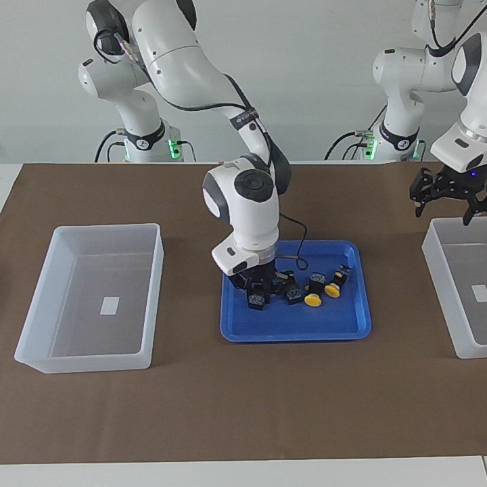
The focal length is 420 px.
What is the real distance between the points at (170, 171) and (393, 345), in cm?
78.1
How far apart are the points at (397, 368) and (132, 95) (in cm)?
98.3
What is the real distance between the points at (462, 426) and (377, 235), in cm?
48.3
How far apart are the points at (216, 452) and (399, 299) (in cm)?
52.4
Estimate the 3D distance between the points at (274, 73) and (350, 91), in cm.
33.4
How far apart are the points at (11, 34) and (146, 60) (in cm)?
115.7
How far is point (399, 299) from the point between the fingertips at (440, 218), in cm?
25.4
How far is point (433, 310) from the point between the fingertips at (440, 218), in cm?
26.1
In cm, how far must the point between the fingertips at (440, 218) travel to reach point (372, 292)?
26.2
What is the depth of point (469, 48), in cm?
63.0
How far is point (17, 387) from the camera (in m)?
0.845
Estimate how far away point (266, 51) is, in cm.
162.0
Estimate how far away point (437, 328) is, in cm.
94.3
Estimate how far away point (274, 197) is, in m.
0.718
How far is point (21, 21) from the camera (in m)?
1.487
